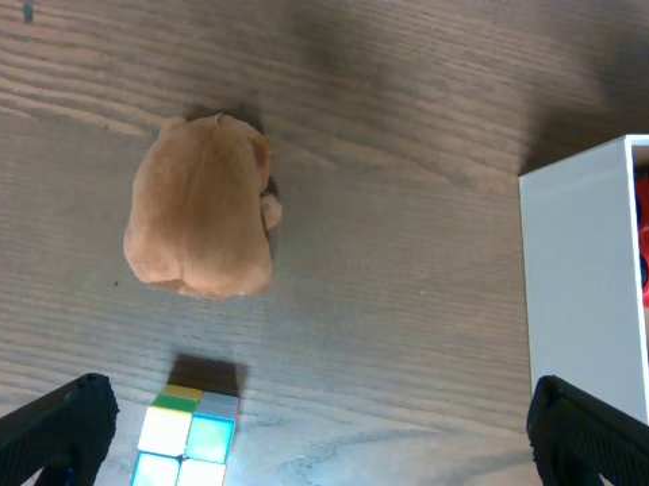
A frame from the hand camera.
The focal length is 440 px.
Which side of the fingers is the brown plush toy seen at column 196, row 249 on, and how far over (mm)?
Best guess: 62 mm to the left.

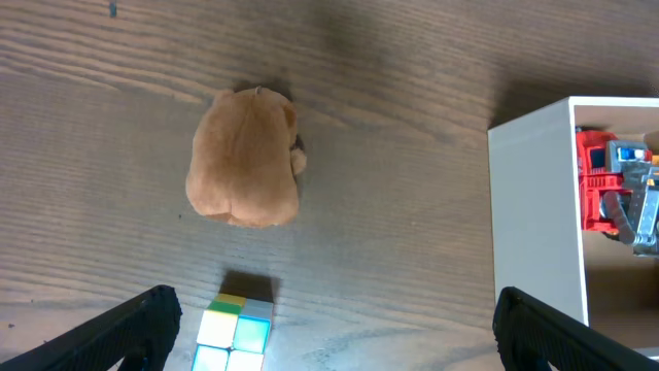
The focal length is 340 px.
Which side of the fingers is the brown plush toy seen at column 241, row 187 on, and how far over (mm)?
Best guess: 61 mm to the left.

